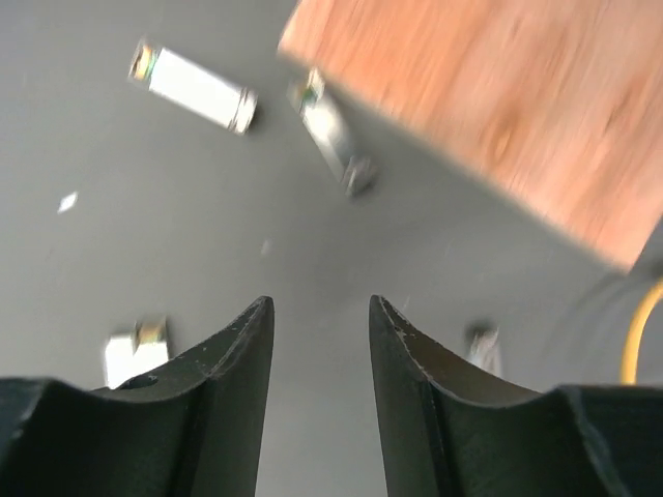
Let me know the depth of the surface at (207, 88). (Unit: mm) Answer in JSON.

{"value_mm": 176}

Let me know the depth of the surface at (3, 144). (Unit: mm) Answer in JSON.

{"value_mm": 172}

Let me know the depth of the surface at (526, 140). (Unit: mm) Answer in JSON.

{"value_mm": 201}

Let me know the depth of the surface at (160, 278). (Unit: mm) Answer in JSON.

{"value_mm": 192}

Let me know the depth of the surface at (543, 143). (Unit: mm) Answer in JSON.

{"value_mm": 203}

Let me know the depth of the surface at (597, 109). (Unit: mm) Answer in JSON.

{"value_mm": 206}

